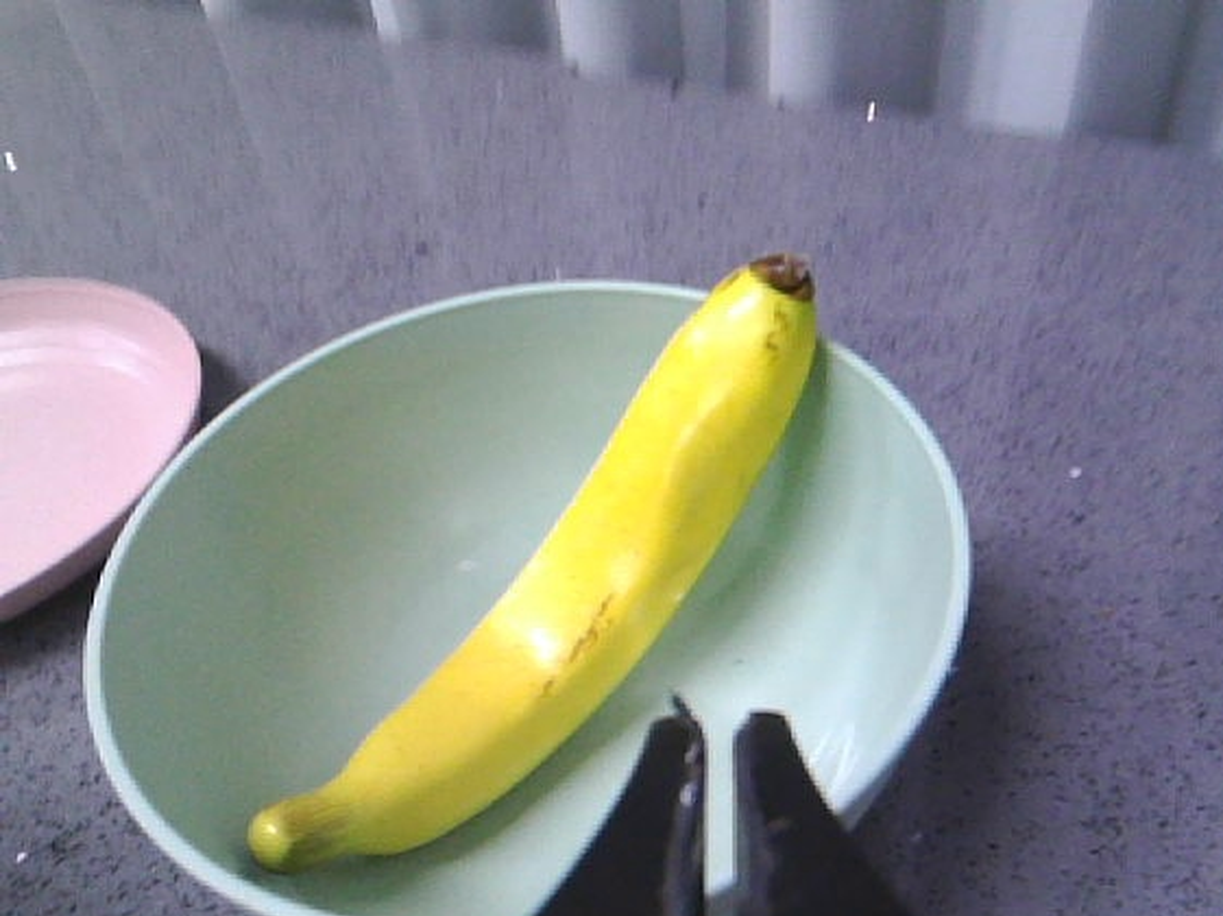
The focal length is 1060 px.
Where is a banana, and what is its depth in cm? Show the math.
Location: (594, 598)
Opposite edges: (346, 853), (814, 316)
Apparent span = √((814 − 346)² + (853 − 316)²) = 712 px
Physical span ≈ 17.7 cm
Distance = focal length × physical span / apparent span = 1060 × 17.7 / 712 = 26.4 cm
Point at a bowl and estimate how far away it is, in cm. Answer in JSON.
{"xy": [321, 544], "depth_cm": 30.6}
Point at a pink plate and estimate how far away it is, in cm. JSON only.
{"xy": [99, 365], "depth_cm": 45.6}
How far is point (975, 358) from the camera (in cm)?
44.0
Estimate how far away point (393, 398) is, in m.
0.317
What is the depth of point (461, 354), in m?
0.320
